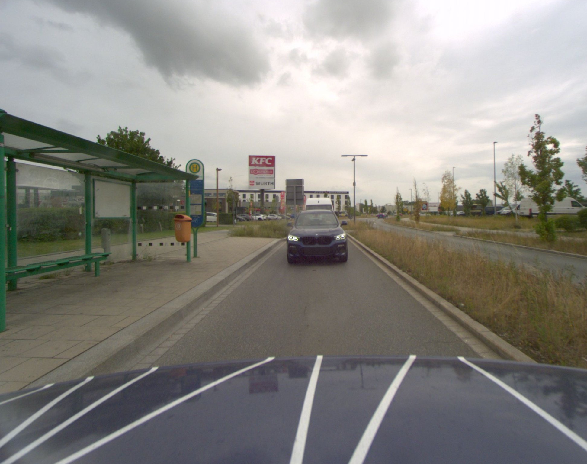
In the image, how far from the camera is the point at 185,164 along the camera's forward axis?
837cm

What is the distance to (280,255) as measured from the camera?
36.9 feet

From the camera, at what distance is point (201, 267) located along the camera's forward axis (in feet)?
26.1

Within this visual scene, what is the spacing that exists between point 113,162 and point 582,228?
25129 mm

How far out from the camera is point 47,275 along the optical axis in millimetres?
4959

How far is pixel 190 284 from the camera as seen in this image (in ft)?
20.2

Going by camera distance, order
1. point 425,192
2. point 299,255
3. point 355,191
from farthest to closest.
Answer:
point 425,192
point 355,191
point 299,255

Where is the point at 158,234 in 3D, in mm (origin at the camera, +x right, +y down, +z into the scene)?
(-7989, 106, 17580)

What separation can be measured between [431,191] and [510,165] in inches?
979

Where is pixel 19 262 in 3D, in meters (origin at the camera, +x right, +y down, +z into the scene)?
(-7.27, 0.79, 8.25)

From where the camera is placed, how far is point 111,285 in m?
6.04

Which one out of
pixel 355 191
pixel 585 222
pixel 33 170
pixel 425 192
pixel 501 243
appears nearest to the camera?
pixel 33 170

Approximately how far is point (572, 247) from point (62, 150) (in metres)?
16.7

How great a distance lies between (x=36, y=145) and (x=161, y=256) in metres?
6.49

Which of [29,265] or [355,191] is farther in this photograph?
[355,191]

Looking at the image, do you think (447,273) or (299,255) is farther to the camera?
(299,255)

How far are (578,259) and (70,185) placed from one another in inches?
588

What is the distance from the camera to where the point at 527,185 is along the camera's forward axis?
1200 cm

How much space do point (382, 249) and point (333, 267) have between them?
256cm

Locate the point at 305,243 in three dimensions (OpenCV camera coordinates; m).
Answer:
(0.41, 0.33, 8.06)

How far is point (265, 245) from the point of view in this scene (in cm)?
1296

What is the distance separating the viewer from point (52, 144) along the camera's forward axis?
3.77 m

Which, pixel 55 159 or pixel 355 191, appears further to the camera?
pixel 355 191
